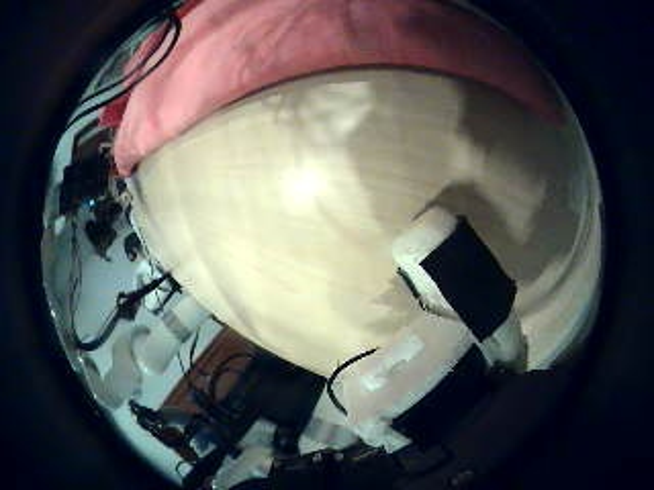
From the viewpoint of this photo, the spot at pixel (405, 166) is 1.6 inches away.
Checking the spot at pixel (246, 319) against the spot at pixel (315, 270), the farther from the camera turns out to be the spot at pixel (246, 319).
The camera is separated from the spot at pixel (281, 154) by 2.2 inches.
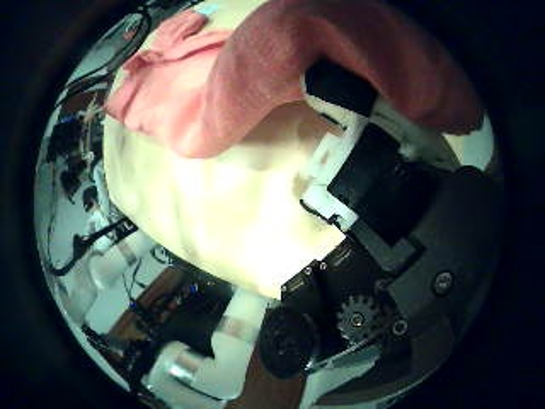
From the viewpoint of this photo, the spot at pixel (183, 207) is 9.0 inches away.
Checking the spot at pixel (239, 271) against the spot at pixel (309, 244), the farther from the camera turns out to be the spot at pixel (239, 271).
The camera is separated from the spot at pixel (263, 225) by 7.8 inches.
